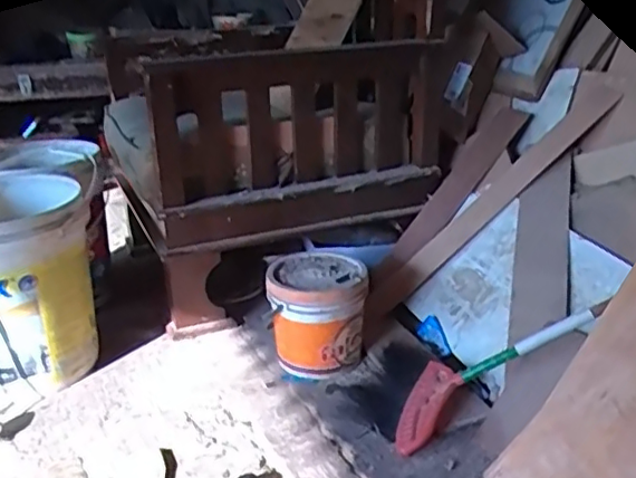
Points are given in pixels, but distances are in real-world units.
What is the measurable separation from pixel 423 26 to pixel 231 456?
100.4cm

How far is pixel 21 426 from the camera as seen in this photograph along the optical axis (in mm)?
1225

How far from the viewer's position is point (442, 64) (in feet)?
5.17

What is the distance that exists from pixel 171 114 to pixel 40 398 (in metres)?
0.60

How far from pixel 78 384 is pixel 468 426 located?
761 millimetres

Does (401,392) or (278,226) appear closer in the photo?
(401,392)

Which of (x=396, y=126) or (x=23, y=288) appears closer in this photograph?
(x=23, y=288)

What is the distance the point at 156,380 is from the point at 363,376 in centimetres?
42.3

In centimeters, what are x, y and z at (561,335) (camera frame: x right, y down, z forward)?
(41.0, 16.2, 112.9)

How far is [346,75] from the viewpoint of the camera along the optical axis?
60.20 inches

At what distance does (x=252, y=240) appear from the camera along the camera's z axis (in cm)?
151.6

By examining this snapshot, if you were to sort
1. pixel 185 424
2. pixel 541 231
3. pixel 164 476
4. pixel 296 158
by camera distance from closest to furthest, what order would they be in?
1. pixel 164 476
2. pixel 185 424
3. pixel 541 231
4. pixel 296 158

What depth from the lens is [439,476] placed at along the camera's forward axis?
106.7 cm

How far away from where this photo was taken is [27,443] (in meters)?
1.19

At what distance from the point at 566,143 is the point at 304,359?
751 millimetres

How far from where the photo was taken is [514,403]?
43.95 inches

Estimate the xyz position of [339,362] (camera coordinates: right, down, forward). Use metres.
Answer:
(0.043, 0.246, 1.338)

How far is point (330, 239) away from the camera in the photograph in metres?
1.69

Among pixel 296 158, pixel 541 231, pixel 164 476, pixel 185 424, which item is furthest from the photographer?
pixel 296 158

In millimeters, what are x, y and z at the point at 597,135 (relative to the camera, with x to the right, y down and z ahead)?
(603, -223, 1449)

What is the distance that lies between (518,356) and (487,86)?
837mm

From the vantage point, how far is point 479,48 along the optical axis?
1650 millimetres

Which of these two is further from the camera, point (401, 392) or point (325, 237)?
point (325, 237)
